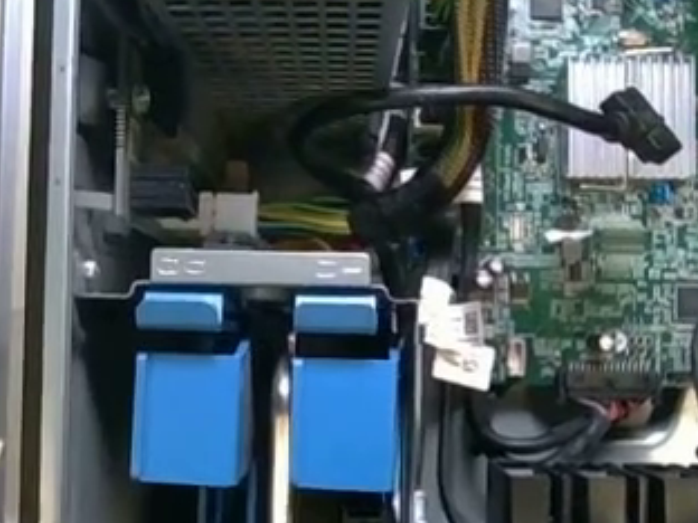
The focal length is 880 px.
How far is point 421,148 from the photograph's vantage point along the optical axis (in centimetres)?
31.1

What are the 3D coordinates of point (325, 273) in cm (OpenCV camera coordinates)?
(-0.5, 0.3, 17.7)

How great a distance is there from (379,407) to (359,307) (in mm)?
21

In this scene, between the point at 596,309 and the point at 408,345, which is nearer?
the point at 408,345

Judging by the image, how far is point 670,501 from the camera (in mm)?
235

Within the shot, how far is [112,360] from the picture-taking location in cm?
19.6

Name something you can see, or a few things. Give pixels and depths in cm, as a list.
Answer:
- disk (345,405): 17.5 cm

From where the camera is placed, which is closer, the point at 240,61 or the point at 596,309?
the point at 240,61

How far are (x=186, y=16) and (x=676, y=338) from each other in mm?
211

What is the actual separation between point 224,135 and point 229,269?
0.109 m

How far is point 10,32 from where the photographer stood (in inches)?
13.60

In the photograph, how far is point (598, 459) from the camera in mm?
320

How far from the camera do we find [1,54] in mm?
345

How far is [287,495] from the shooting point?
0.589 feet

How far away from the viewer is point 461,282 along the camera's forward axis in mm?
262

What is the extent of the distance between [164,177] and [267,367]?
0.156 feet

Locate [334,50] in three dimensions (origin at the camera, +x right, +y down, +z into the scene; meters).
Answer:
(-0.004, -0.049, 0.208)

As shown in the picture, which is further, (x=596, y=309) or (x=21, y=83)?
(x=21, y=83)
